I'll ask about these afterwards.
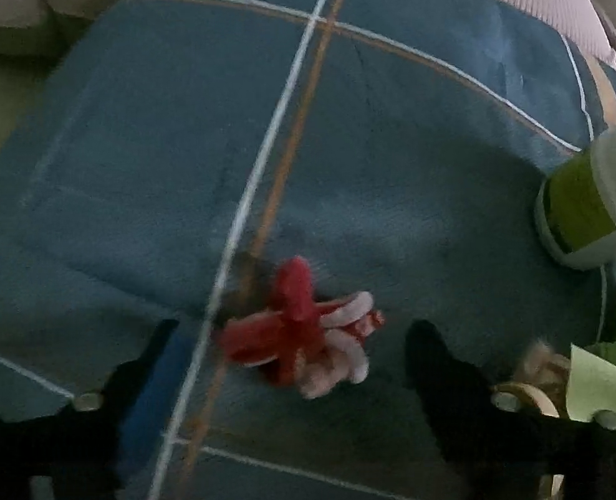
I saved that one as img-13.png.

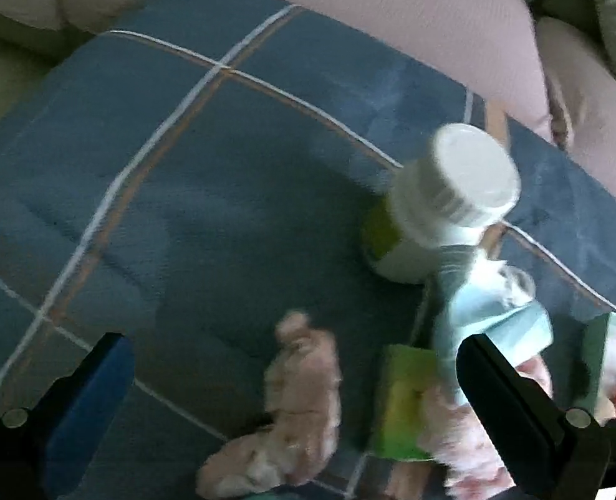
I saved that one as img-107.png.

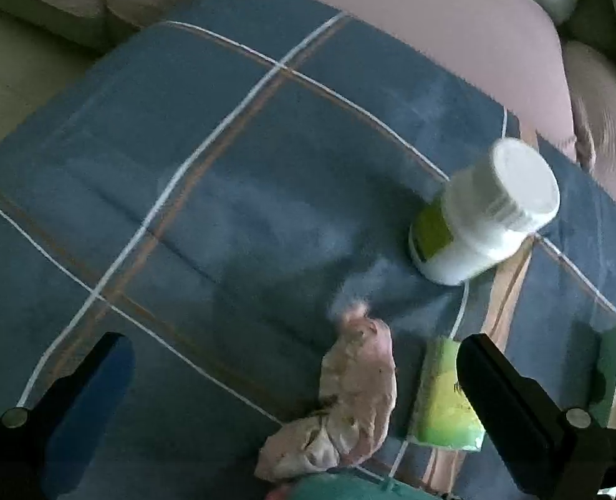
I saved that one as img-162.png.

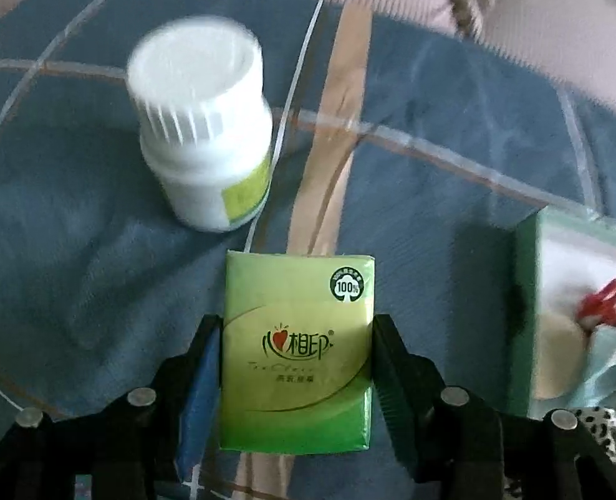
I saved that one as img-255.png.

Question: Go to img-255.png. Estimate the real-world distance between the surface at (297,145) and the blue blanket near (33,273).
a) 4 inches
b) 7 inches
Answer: b

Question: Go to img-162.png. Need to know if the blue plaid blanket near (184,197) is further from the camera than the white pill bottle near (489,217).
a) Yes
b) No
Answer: a

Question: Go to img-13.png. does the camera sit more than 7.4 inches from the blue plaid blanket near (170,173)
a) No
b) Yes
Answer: a

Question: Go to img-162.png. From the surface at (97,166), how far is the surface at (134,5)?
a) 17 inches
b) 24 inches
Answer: a

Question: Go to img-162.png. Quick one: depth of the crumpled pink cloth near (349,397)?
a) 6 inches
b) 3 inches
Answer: a

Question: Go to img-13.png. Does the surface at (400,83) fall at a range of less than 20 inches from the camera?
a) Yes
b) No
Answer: a

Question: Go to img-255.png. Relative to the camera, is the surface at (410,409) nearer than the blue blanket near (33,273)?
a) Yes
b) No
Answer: a

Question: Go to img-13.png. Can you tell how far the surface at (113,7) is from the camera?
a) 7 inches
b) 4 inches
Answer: a

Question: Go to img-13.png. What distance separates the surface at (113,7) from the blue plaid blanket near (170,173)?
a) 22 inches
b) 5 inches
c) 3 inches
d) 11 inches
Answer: b

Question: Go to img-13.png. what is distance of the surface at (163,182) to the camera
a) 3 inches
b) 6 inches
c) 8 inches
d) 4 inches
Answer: b

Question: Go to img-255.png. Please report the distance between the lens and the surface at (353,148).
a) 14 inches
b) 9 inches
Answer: b

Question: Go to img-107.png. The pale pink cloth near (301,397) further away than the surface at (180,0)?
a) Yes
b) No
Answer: b

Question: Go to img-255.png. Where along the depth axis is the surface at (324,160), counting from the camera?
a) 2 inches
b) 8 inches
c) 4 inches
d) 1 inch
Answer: b

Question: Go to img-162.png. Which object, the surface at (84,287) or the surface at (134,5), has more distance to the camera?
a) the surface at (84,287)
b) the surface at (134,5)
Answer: b

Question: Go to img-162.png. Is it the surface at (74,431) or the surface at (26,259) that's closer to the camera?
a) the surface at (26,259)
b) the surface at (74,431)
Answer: b

